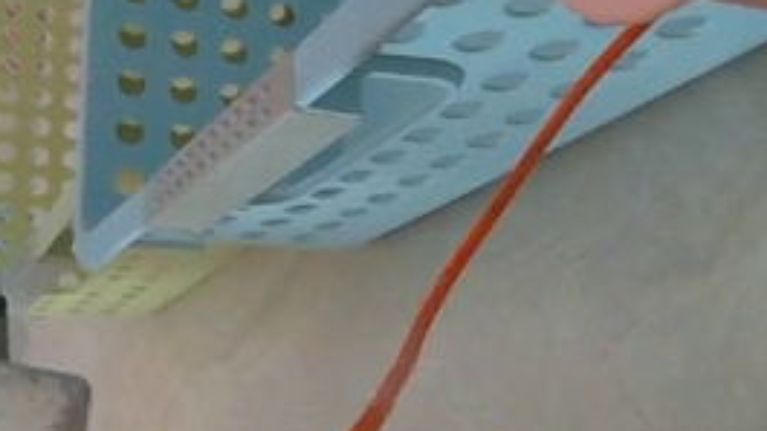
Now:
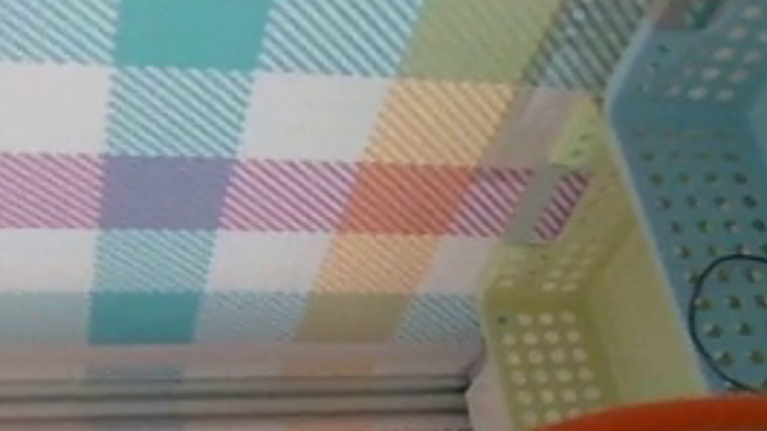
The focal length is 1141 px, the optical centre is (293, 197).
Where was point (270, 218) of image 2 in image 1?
out of view
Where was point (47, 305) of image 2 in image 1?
out of view
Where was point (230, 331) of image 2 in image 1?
out of view
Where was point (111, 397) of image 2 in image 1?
out of view
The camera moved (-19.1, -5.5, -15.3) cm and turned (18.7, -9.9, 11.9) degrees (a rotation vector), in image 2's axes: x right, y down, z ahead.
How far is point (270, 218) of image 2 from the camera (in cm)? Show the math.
Match in image 1: out of view, so can't triangulate
Estimated depth ≈ 83.4 cm
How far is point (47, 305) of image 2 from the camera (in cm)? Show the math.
Match in image 1: out of view, so can't triangulate
Estimated depth ≈ 89.8 cm
